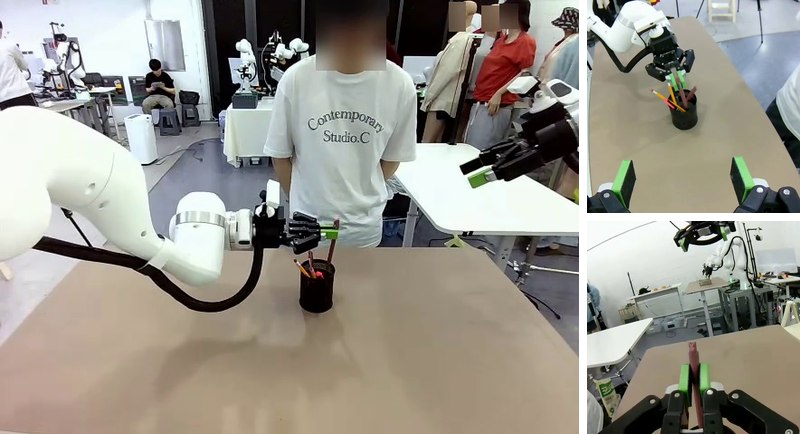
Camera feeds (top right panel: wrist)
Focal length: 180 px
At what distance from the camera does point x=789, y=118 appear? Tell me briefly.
Point x=789, y=118 lies at roughly 25.5 inches from the camera.
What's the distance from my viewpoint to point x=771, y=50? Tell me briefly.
The depth of point x=771, y=50 is 88.8 inches.
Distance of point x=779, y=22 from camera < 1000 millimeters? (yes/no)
No.
